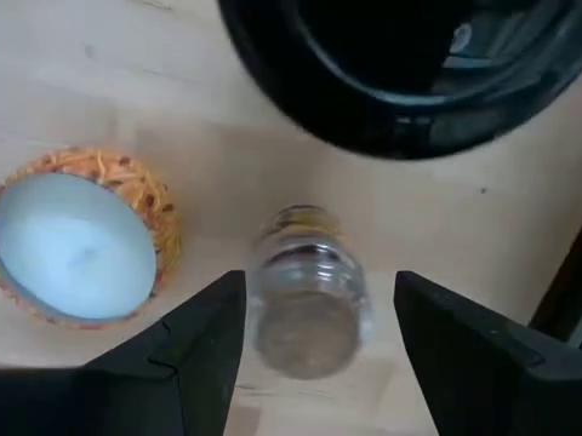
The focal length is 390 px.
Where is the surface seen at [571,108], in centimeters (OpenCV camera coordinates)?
(10.7, -4.2, 15.0)

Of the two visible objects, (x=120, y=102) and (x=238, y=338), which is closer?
(x=238, y=338)

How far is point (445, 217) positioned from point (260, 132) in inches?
3.31

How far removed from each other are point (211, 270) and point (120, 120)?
2.77 inches

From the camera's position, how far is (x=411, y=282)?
9.5 centimetres

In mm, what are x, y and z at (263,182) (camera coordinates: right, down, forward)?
(-11, -14, 156)

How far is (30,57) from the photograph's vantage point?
13.6 cm

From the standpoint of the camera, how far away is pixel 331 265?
11.7cm

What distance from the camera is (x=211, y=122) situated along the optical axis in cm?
14.7

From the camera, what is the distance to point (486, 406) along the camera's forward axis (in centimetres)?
6.7

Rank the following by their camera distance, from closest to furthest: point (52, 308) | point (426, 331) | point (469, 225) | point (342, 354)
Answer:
point (426, 331)
point (342, 354)
point (52, 308)
point (469, 225)

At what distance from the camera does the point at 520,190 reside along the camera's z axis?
0.161m

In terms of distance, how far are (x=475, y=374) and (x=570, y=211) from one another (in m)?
0.131

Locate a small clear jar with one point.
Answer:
(306, 304)

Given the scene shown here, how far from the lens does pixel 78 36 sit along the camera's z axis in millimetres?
135

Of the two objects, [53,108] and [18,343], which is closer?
[53,108]

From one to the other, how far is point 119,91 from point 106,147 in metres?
0.022

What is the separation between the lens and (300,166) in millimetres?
154

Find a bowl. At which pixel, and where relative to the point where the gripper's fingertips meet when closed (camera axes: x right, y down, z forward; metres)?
(79,247), offset (-0.080, -0.009, 0.020)
